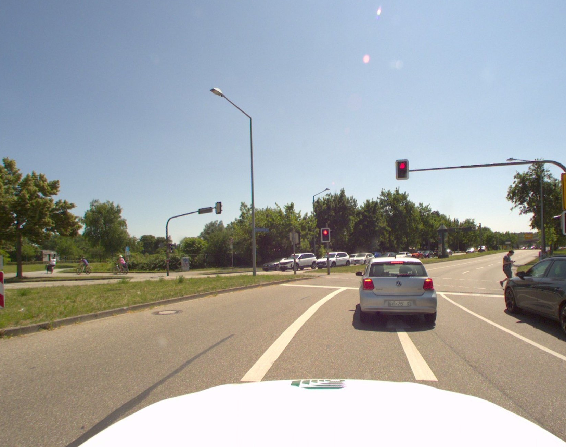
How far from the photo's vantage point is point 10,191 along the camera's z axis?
101 ft

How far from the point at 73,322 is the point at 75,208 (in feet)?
98.5

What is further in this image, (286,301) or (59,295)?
(59,295)

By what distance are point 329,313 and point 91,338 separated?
203 inches

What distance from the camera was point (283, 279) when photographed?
17.6 meters

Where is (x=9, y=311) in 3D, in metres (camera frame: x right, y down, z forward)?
(-6.80, 2.22, 8.84)

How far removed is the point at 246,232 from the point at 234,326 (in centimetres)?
3694

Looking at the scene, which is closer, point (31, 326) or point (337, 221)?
point (31, 326)

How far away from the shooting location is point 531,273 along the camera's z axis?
687 cm

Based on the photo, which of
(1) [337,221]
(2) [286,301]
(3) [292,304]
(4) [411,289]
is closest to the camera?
(4) [411,289]

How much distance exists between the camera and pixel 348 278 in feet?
63.5

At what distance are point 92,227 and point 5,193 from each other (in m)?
28.7

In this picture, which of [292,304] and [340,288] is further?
[340,288]

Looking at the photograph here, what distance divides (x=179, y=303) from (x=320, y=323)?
578 cm

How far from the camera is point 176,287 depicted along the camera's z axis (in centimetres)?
1400

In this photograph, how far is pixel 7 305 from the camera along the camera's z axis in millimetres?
7443

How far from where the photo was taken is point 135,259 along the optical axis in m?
45.1

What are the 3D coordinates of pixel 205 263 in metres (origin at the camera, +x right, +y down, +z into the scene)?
(-9.31, 4.95, 41.50)

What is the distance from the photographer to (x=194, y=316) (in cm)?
861

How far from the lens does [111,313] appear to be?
29.2ft

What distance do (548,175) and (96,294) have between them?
129 feet

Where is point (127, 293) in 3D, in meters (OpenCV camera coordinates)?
(-5.51, 2.54, 12.29)

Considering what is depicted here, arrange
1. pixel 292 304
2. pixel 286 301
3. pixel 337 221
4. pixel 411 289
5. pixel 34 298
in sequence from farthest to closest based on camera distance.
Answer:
1. pixel 337 221
2. pixel 34 298
3. pixel 286 301
4. pixel 292 304
5. pixel 411 289
